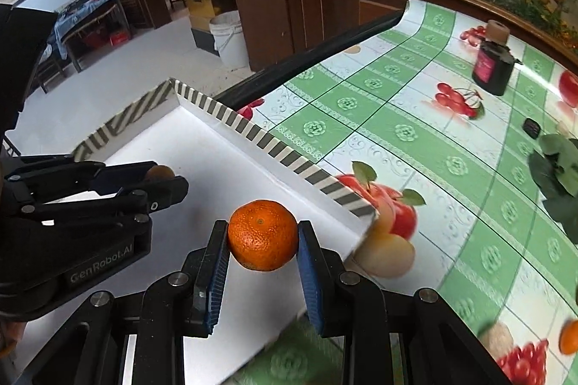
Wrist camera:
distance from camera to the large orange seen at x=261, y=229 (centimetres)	10.7
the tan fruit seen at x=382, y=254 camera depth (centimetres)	15.4
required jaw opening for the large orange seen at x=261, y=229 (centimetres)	3.0
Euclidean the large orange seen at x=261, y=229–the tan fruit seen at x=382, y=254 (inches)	4.0
